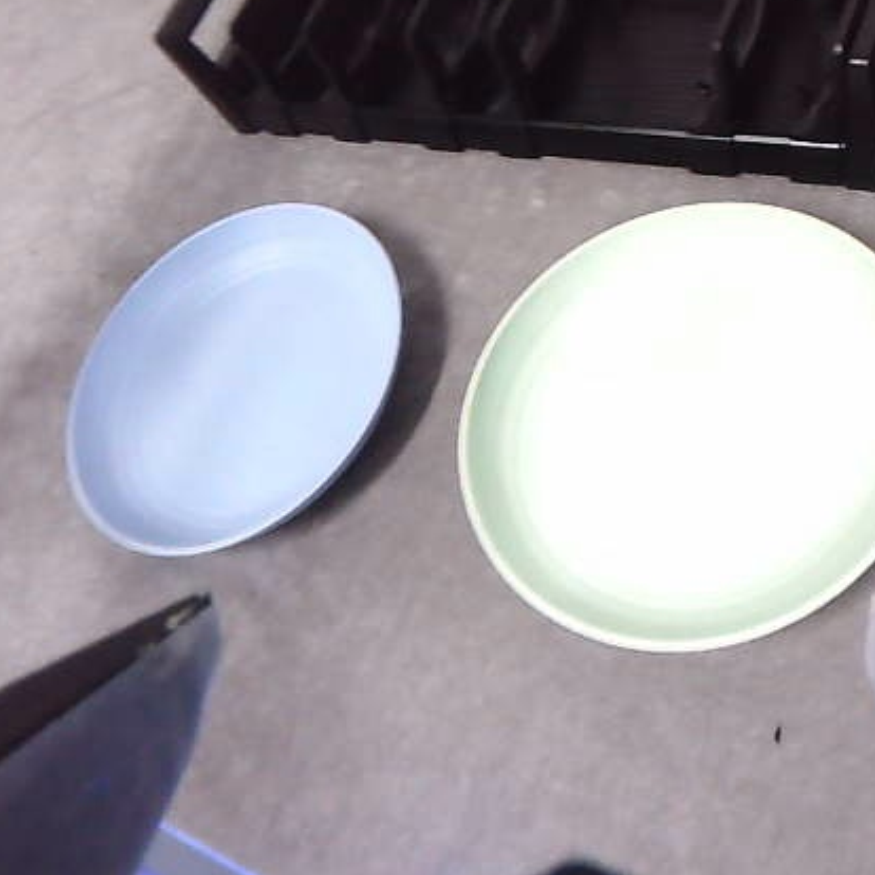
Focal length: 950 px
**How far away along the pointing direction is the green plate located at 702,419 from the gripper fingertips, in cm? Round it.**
27 centimeters

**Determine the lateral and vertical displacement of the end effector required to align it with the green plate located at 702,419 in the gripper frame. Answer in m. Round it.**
0.06 meters right and 0.07 meters down

